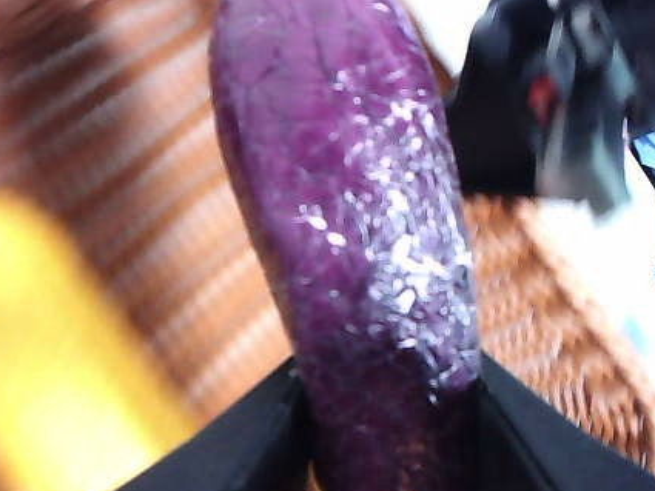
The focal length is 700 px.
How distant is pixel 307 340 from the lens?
0.11 m

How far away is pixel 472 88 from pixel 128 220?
0.12m

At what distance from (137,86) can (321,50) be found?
0.18 metres

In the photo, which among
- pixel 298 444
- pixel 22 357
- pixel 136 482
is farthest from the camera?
pixel 22 357

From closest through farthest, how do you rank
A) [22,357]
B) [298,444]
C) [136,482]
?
[136,482] → [298,444] → [22,357]

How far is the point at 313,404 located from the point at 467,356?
0.084 feet

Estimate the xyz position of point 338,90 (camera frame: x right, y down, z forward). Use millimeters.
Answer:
(1, -21, 95)

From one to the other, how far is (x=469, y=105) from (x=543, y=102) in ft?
0.08

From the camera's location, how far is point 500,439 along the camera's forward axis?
0.340 feet

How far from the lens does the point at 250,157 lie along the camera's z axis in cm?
9.8

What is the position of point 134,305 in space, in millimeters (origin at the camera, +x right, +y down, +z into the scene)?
(-65, 20, 245)

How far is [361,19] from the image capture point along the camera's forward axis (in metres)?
0.10

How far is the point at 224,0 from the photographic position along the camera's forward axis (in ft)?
0.34

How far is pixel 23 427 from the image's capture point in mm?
223

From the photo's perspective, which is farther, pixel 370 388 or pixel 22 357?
pixel 22 357

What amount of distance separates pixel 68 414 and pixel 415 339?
0.531 feet

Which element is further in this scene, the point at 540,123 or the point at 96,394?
the point at 96,394

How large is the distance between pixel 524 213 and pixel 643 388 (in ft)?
0.24

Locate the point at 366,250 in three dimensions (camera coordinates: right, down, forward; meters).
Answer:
(0.005, 0.001, 0.099)

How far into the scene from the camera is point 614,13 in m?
0.20

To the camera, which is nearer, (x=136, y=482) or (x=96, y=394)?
(x=136, y=482)

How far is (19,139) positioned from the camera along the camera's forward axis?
0.23m

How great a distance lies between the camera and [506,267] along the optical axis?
238 mm
